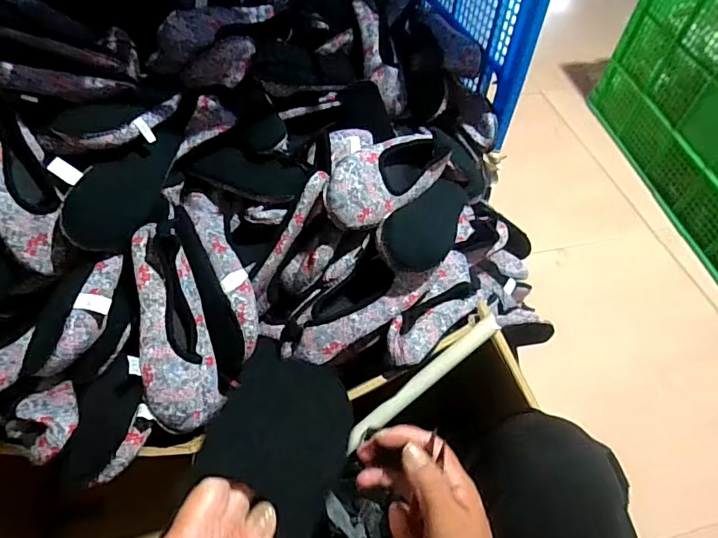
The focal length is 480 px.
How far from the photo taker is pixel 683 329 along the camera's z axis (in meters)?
1.082

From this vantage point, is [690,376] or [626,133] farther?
[626,133]

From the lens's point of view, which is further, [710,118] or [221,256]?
[710,118]

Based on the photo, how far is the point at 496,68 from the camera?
0.883 m

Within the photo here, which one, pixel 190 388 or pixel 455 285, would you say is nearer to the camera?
pixel 190 388

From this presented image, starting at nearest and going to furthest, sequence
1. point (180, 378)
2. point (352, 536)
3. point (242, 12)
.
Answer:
point (180, 378), point (352, 536), point (242, 12)

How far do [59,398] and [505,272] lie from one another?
77.8 centimetres

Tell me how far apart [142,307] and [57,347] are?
9.6cm

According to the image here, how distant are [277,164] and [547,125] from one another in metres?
1.231

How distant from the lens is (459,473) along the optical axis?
36.3cm

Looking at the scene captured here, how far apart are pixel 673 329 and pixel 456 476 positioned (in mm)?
968

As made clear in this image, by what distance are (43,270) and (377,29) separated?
0.704 m

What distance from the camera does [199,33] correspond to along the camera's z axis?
0.789 meters

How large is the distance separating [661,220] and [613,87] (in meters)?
0.522

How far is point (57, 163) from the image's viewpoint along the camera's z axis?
1.932 feet

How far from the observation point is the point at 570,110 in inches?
63.18

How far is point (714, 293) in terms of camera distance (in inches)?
44.95

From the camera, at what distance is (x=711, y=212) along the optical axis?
4.001 ft

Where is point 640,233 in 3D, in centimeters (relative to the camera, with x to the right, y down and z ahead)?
(72.6, -9.1, 126.2)

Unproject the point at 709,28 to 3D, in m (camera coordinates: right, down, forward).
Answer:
(0.877, -0.604, 1.228)

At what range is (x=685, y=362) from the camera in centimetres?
105.0

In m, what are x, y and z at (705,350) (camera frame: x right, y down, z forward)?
(0.736, 0.174, 1.043)

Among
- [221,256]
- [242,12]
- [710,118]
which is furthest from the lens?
[710,118]
